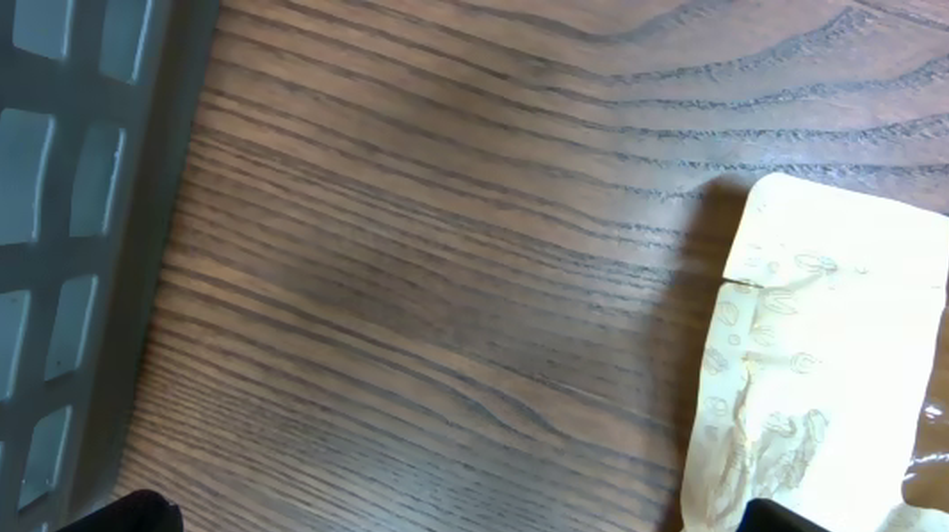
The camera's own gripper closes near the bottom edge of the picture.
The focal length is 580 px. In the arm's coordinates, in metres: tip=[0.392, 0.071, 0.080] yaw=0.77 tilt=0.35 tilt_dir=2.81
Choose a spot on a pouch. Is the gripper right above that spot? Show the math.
Pouch: at (821, 321)
Going straight down, the gripper lands at: (492, 392)
Offset right in the picture ≈ 0.075 m
Offset up in the picture ≈ 0.030 m
Picture right, in the arm's axes = (cos(yaw), sin(yaw)) = (cos(0.77), sin(0.77)) = (0.718, 0.696)
Picture up, in the arm's axes = (-sin(yaw), cos(yaw)) = (-0.696, 0.718)
Move = offset right * picture right + offset up * picture up = 0.075 * (0.718, 0.696) + 0.030 * (-0.696, 0.718) = (0.033, 0.074) m
New position = tip + move = (0.392, 0.071) + (0.033, 0.074) = (0.425, 0.145) m
Distance to move = sqrt(0.033^2 + 0.074^2) = 0.081 m
Lined up (within 0.02 m)? 0.081 >= 0.02, so no
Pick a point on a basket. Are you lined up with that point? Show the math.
Basket: at (2, 267)
Going straight down, the gripper lands at: (492, 392)
Offset right in the picture ≈ -0.088 m
Offset up in the picture ≈ 0.041 m
Picture right, in the arm's axes = (cos(yaw), sin(yaw)) = (cos(0.77), sin(0.77)) = (0.718, 0.696)
Picture up, in the arm's axes = (-sin(yaw), cos(yaw)) = (-0.696, 0.718)
Move = offset right * picture right + offset up * picture up = -0.088 * (0.718, 0.696) + 0.041 * (-0.696, 0.718) = (-0.092, -0.032) m
New position = tip + move = (0.392, 0.071) + (-0.092, -0.032) = (0.300, 0.039) m
Distance to move = sqrt((-0.092)^2 + (-0.032)^2) = 0.097 m
Lined up (within 0.02 m)? 0.097 >= 0.02, so no
